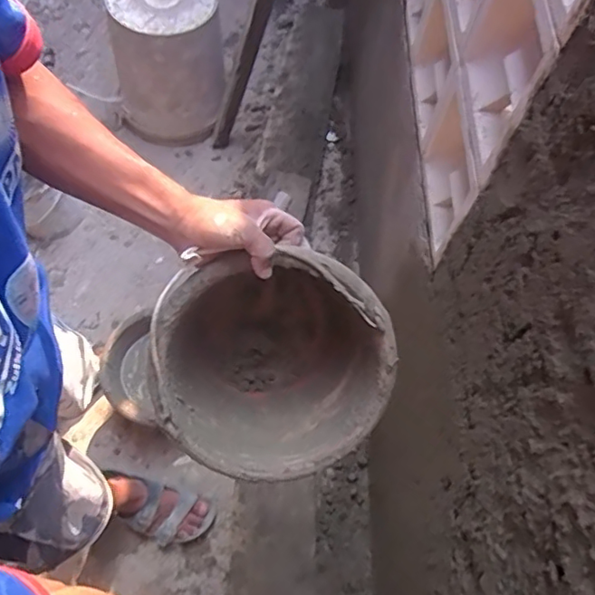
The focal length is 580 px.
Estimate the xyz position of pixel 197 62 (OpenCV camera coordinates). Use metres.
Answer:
(-0.248, -0.584, 1.425)

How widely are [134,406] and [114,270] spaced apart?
0.40 metres

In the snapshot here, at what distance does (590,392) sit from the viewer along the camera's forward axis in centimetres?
43.0

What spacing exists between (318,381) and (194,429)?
193mm

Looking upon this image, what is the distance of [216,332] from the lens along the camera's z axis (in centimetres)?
71.7

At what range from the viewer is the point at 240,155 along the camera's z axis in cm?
158.5

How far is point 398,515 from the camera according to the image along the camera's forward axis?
1.23 metres

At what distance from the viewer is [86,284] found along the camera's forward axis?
141.7 centimetres

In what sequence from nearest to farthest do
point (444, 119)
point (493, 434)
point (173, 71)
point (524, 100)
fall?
1. point (524, 100)
2. point (493, 434)
3. point (444, 119)
4. point (173, 71)

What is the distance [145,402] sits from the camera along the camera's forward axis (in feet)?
3.96

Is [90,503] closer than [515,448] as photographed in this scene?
No

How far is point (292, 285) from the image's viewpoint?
70.5cm

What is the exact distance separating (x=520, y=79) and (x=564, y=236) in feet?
0.67

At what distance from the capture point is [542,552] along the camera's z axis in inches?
19.78

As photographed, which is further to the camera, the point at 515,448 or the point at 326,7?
the point at 326,7

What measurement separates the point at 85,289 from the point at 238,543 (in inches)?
27.41

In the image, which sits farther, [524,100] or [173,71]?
[173,71]

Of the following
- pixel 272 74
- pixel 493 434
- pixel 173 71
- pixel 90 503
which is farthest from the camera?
pixel 272 74

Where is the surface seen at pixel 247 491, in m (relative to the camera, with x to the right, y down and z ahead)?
(-0.106, 0.413, 1.234)

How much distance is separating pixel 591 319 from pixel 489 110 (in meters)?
0.34

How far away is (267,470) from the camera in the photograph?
61.6 cm

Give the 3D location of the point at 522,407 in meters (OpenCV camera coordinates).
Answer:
(0.209, 0.103, 0.536)

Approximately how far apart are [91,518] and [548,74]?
27.61 inches
